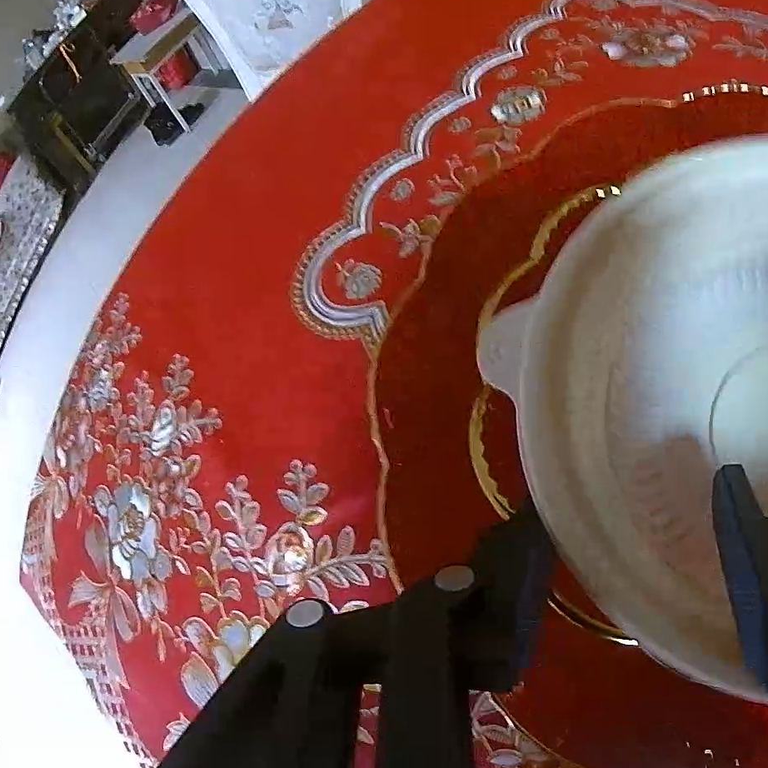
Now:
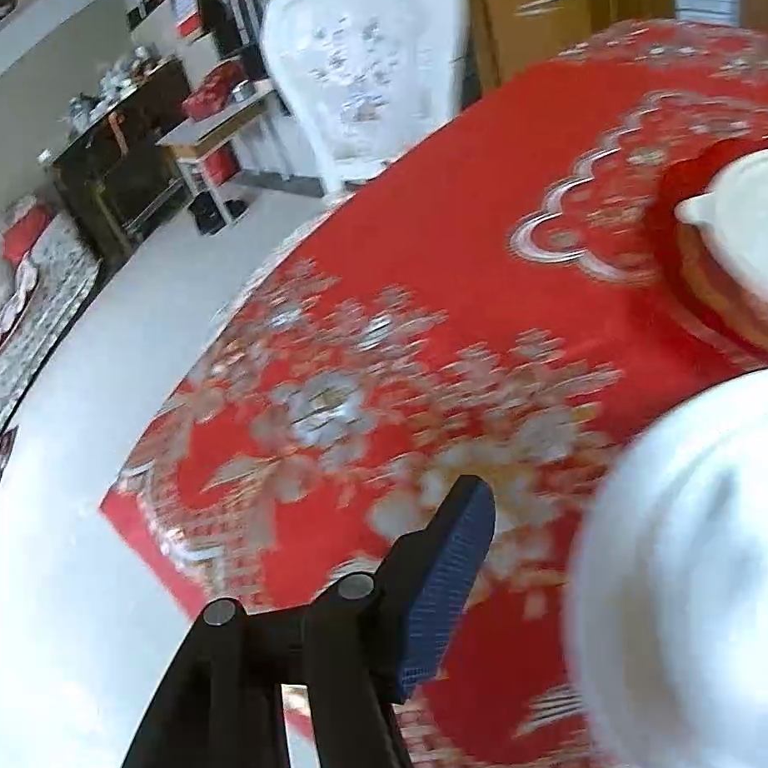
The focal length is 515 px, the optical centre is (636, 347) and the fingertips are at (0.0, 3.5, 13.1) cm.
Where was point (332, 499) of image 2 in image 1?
[153, 649]
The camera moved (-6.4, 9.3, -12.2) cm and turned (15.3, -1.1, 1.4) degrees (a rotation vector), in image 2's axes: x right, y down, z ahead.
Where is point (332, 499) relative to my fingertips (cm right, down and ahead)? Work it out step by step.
In image 1: (153, 649)
Lens distortion: too large to triangulate
Depth by eye ~ 20.0 cm
Right of the camera ~ -14.0 cm
Down from the camera ~ 7.0 cm
From the fingertips = (right, down, depth) - fingertips = (-14.0, 7.0, 20.0) - (0.0, 3.5, 13.1) = (-14.0, 3.5, 6.9) cm
Between the fingers? no
